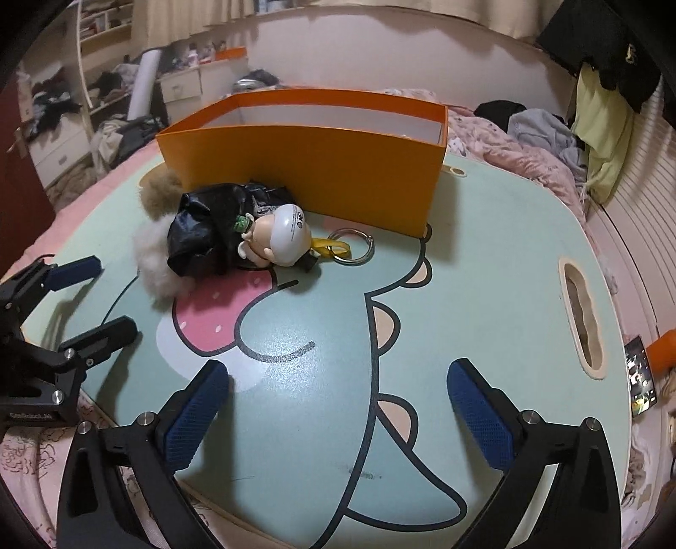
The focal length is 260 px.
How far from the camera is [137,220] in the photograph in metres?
0.200

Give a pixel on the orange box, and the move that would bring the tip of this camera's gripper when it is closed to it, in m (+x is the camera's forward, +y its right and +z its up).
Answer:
(304, 169), offset (0.028, -0.023, 0.113)

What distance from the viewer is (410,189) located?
0.145 metres

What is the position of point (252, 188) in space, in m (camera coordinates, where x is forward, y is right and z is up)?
(0.161, -0.057, 0.067)

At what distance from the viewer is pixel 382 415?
107 mm

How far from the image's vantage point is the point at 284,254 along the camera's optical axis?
0.448 ft

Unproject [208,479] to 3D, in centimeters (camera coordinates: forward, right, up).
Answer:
(8.3, -5.9, -8.8)

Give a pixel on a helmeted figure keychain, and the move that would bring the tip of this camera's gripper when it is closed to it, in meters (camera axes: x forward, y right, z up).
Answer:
(279, 241), offset (0.005, -0.032, 0.060)

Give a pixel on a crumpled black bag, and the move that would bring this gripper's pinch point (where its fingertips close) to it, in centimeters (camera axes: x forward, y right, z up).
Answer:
(207, 224), offset (-0.3, -7.2, 7.0)

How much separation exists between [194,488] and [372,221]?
0.629 ft

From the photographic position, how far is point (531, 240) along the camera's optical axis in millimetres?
181

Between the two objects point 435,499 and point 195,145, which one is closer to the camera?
point 435,499

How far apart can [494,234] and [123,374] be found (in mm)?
283

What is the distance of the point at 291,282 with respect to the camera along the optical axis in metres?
0.153

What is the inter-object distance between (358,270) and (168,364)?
4.91 inches

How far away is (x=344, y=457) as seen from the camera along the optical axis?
95 millimetres

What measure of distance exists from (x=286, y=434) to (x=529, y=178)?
91.5cm

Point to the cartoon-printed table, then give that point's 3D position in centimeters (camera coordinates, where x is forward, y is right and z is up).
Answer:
(486, 262), at (16.4, 10.6, 1.7)

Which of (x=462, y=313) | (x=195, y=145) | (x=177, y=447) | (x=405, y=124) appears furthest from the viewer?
(x=405, y=124)

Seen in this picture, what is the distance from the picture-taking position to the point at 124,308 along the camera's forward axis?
0.137 meters

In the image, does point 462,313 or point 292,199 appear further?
point 292,199
